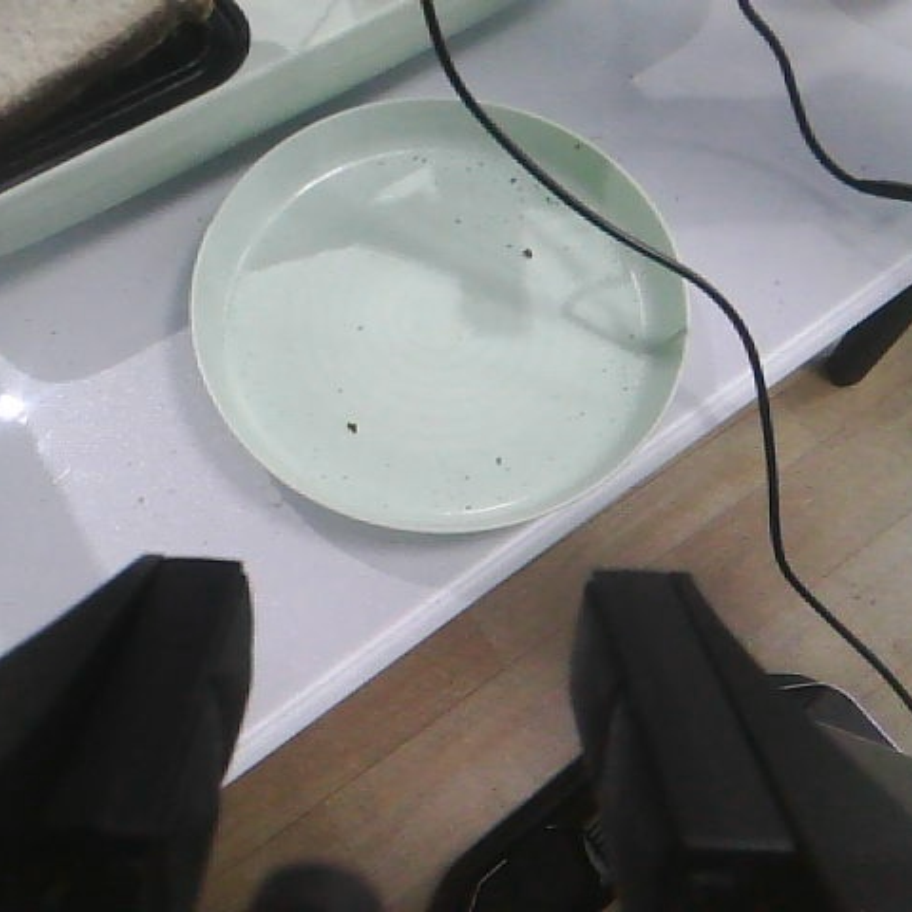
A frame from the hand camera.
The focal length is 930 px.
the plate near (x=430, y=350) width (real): 180 millimeters
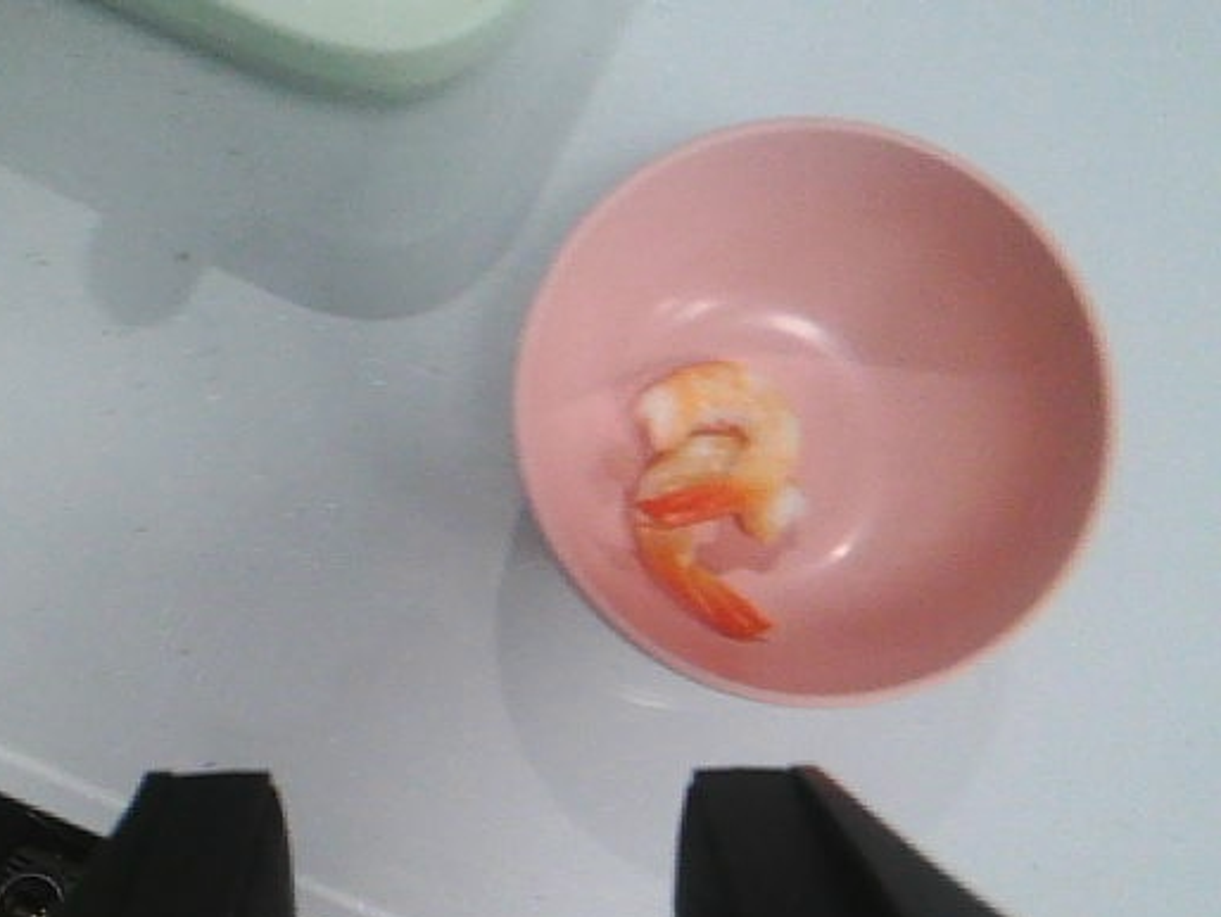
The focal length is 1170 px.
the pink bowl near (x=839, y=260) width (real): 134 millimeters
